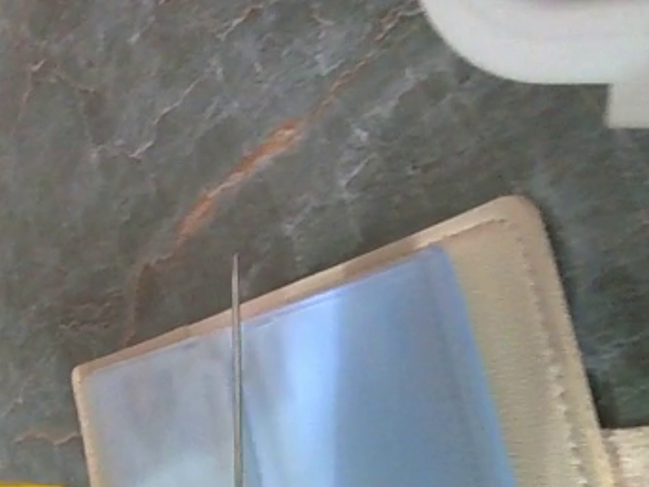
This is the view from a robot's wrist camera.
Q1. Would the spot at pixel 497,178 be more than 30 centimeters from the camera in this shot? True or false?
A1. False.

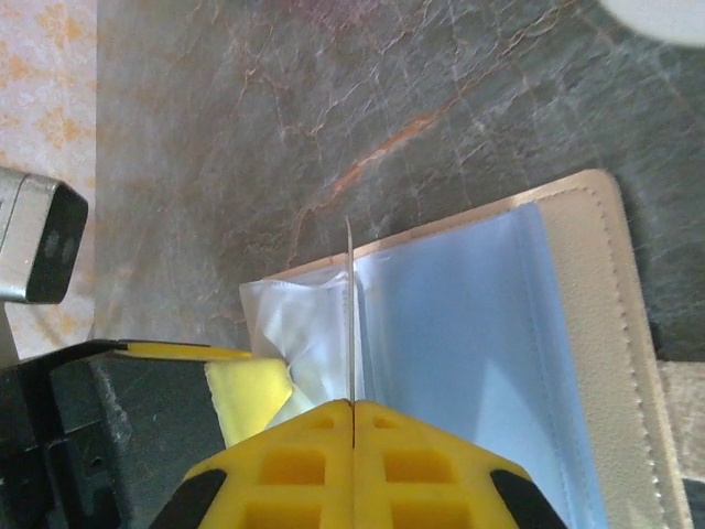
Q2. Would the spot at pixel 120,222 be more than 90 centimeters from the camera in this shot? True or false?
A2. False.

